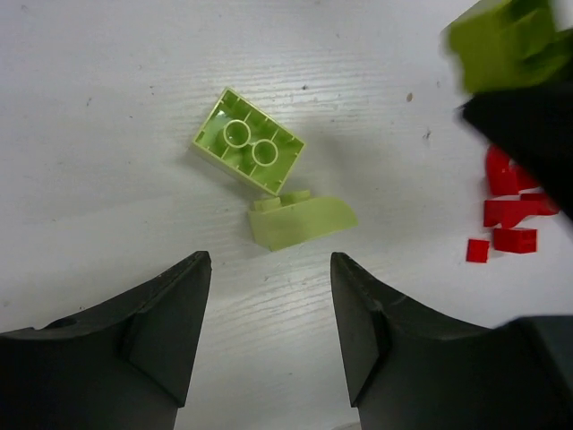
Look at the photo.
Query: Quick one, camera's view: which side of the green lego at (508, 45) is closer to the gripper, left or right?
Result: left
Query: Suppose the robot spins its wrist half a turn around the camera's viewing axis. Would the green lego at (508, 45) then appear left or right of the lime-green lego at (239, 138)?
Result: left
Query: Adding atmospheric haze in post, where far objects fade toward gray, which of the green lego at (508, 45) or the lime-green lego at (239, 138) would fade more toward gray?
Result: the lime-green lego
Query: Cutting away the image from the top down, is the lime-green lego at (239, 138) gone before the green lego at (508, 45)?
Result: no
